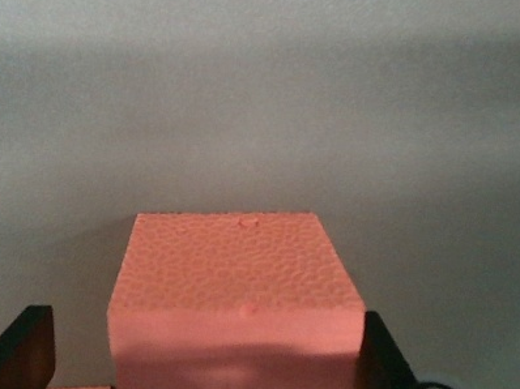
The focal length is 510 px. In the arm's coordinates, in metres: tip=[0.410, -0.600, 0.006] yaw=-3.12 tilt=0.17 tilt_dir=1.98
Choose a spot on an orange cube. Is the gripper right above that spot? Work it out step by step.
Orange cube: pixel (234, 334)
Going straight down, the gripper lands at: (203, 336)
Offset right in the image ≈ 0.008 m
Offset up in the image ≈ 0.031 m
Image right, in the arm's axes = (cos(yaw), sin(yaw)) = (cos(-3.12), sin(-3.12)) = (-1.000, -0.022)
Image up, in the arm's axes = (-sin(yaw), cos(yaw)) = (0.022, -1.000)
Move = offset right · image right + offset up · image up = 0.008 · (-1.000, -0.022) + 0.031 · (0.022, -1.000) = (-0.007, -0.031) m
Goal = tip + move = (0.410, -0.600) + (-0.007, -0.031) = (0.403, -0.631) m
Length of the move = √((-0.007)² + (-0.031)²) = 0.032 m
Lined up (within 0.02 m)? 0.032 ≥ 0.02, so no
